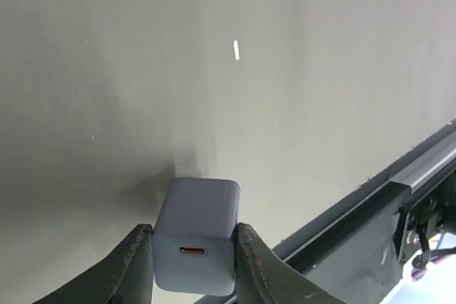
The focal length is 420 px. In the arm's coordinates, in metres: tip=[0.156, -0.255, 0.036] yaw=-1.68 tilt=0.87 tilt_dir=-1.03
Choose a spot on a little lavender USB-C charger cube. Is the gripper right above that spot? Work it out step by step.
Little lavender USB-C charger cube: pixel (196, 233)
Spot straight below the gripper: (193, 235)
Error right in the picture ~ -0.007 m
Error up in the picture ~ 0.007 m
Picture right, in the arm's axes = (cos(yaw), sin(yaw)) = (cos(-1.68), sin(-1.68)) = (-0.109, -0.994)
Picture up, in the arm's axes = (-sin(yaw), cos(yaw)) = (0.994, -0.109)
Move = error right * picture right + error up * picture up = -0.007 * (-0.109, -0.994) + 0.007 * (0.994, -0.109) = (0.008, 0.006) m
Target = tip + move = (0.156, -0.255) + (0.008, 0.006) = (0.164, -0.249) m
Length of the move = sqrt(0.008**2 + 0.006**2) = 0.010 m
Lined up (within 0.02 m)? 0.010 < 0.02, so yes
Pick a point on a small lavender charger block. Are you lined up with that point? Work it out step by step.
Small lavender charger block: pixel (198, 209)
Spot straight below the gripper: (193, 235)
Error right in the picture ~ 0.002 m
Error up in the picture ~ 0.010 m
Picture right, in the arm's axes = (cos(yaw), sin(yaw)) = (cos(-1.68), sin(-1.68)) = (-0.109, -0.994)
Picture up, in the arm's axes = (-sin(yaw), cos(yaw)) = (0.994, -0.109)
Move = error right * picture right + error up * picture up = 0.002 * (-0.109, -0.994) + 0.010 * (0.994, -0.109) = (0.010, -0.003) m
Target = tip + move = (0.156, -0.255) + (0.010, -0.003) = (0.166, -0.258) m
Length of the move = sqrt(0.010**2 + (-0.003)**2) = 0.010 m
Lined up (within 0.02 m)? 0.010 < 0.02, so yes
